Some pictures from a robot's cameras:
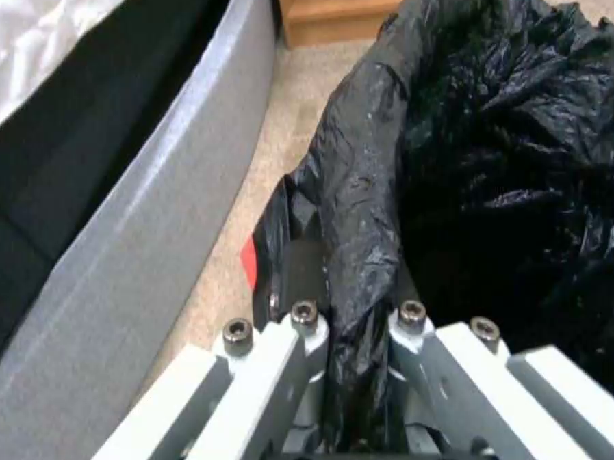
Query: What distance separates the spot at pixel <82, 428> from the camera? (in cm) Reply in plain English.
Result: Its depth is about 41.0 centimeters.
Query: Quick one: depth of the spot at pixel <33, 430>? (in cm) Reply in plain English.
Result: The camera is 35.6 centimeters from the spot at pixel <33, 430>.
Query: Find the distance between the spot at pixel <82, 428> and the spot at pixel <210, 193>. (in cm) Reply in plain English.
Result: roughly 31.0 centimeters
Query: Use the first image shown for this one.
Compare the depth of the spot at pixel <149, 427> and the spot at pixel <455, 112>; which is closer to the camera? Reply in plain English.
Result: The spot at pixel <149, 427>, it seems.
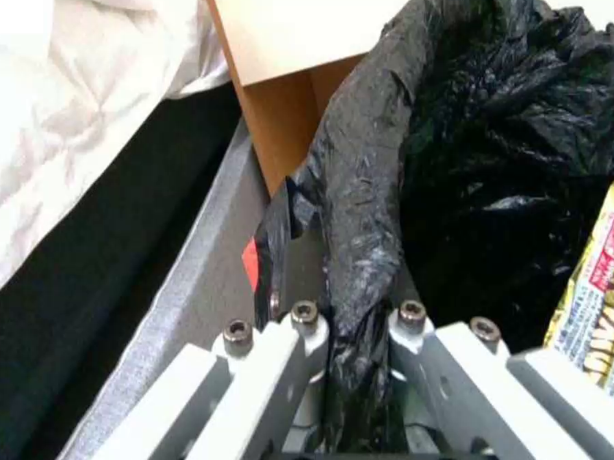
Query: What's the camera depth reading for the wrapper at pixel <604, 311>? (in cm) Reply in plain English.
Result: It's about 17.3 centimeters away.
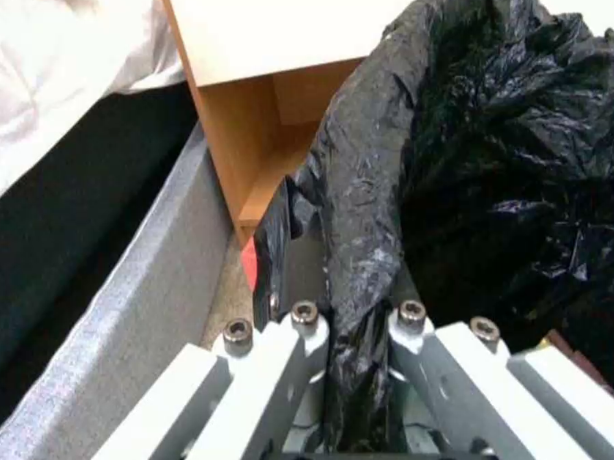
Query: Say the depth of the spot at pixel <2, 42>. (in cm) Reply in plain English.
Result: About 28.8 centimeters from the camera.
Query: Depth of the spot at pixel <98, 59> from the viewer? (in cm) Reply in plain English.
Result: The spot at pixel <98, 59> sits about 35.8 centimeters away.
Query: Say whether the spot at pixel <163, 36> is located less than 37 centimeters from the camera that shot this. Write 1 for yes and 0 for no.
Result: 0
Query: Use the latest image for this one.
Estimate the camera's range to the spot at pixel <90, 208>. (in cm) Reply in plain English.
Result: The camera is 41.6 centimeters from the spot at pixel <90, 208>.
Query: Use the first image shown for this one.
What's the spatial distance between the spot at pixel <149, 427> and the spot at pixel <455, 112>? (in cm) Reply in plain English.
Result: The distance is about 16.4 centimeters.
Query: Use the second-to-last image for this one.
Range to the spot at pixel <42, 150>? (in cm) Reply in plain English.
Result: Roughly 28.7 centimeters.
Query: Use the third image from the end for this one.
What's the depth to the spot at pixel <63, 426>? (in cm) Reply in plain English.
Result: Maybe 38.7 centimeters.
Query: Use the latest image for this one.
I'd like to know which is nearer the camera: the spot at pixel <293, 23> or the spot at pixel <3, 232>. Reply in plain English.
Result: The spot at pixel <3, 232> is closest.
